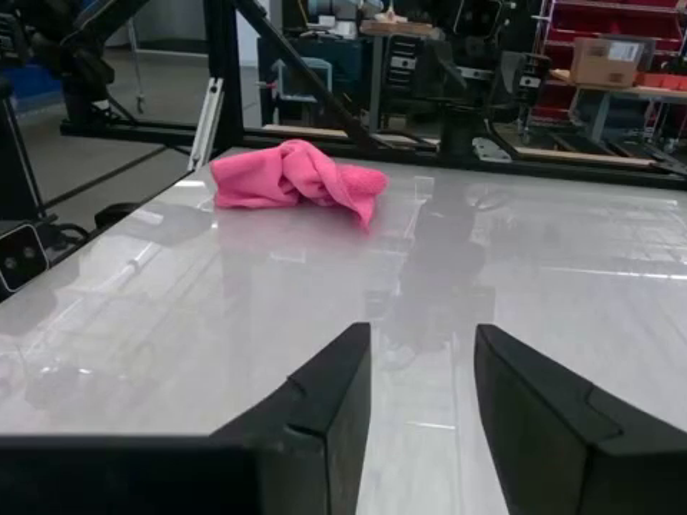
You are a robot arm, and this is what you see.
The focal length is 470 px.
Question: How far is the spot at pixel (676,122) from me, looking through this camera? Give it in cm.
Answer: roughly 338.0 centimeters

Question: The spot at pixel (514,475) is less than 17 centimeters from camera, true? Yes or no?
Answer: yes

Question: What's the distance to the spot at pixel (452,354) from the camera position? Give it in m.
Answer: roughly 0.320 meters

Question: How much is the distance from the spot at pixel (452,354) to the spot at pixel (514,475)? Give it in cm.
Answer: roughly 24.7 centimeters

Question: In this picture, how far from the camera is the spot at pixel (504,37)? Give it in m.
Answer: roughly 0.498 meters

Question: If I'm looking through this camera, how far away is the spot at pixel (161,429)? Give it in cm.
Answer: roughly 26.0 centimeters

